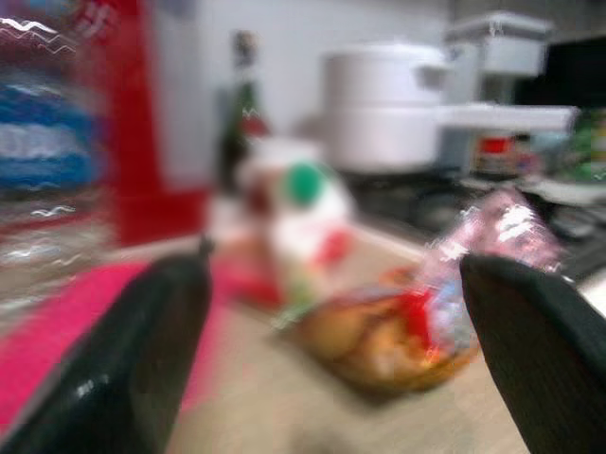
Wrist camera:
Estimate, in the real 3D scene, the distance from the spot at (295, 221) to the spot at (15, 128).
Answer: Roughly 6.4 in in a straight line.
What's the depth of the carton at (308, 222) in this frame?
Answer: That's 10.5 in.
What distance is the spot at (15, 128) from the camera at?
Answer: It's roughly 7.3 in from the lens.
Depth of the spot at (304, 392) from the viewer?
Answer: It's roughly 7.8 in from the lens.
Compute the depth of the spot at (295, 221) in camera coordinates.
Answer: 10.3 in from the camera.
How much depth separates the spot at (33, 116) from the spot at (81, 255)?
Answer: The spot at (81, 255) is 1.4 in farther back.
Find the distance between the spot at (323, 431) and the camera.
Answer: Maybe 6.8 in.
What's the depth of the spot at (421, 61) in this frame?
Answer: The depth is 20.3 in.
